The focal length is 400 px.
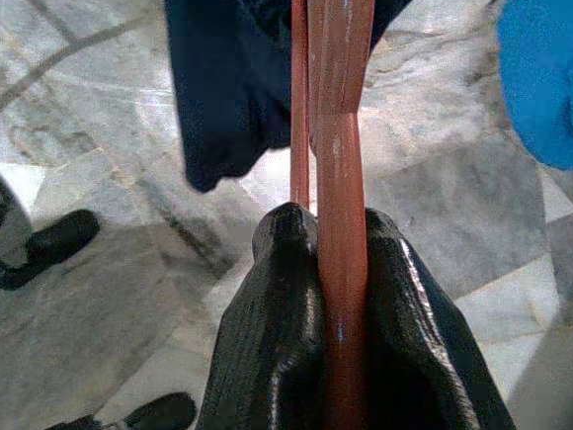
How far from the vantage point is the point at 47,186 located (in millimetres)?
756

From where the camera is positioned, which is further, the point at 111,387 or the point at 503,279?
the point at 503,279

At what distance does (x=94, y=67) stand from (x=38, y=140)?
0.632 ft

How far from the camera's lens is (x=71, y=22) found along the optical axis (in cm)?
87.0

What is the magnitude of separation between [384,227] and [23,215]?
0.567 meters

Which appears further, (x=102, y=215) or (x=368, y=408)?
(x=102, y=215)

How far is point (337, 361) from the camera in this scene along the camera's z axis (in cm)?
6.2

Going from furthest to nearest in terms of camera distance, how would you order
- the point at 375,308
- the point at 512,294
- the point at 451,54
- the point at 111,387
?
the point at 451,54, the point at 512,294, the point at 111,387, the point at 375,308

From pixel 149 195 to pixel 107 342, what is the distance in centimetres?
27.1

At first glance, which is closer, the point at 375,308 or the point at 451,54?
the point at 375,308

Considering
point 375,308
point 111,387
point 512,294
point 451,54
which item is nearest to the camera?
point 375,308

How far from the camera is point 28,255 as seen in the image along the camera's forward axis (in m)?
0.669

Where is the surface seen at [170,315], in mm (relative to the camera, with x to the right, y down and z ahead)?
(-205, 179, 718)

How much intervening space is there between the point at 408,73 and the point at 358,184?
0.976 m

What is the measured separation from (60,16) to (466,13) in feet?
3.212

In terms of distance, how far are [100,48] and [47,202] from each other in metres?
0.351

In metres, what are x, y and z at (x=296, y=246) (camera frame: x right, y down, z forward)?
(0.002, 0.005, 0.068)

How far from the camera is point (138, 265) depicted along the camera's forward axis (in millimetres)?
735

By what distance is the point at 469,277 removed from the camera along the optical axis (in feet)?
2.669

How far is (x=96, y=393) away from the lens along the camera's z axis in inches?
26.46

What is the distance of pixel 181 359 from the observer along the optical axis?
0.702 meters

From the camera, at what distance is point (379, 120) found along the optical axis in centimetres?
89.4

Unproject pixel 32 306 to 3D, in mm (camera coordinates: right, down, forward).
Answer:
(-432, 156, 696)
